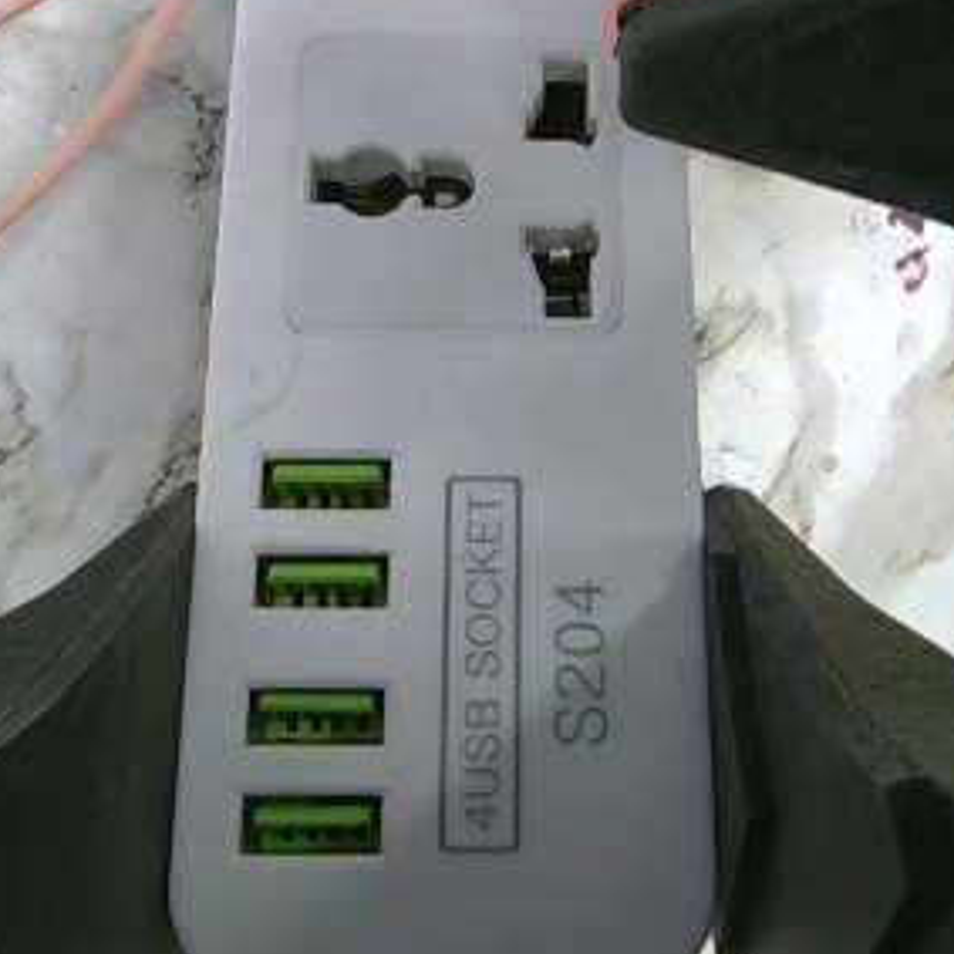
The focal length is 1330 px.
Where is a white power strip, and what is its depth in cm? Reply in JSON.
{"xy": [439, 803], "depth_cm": 11.8}
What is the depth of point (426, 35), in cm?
14.2
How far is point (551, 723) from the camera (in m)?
0.120
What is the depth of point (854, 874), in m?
0.076
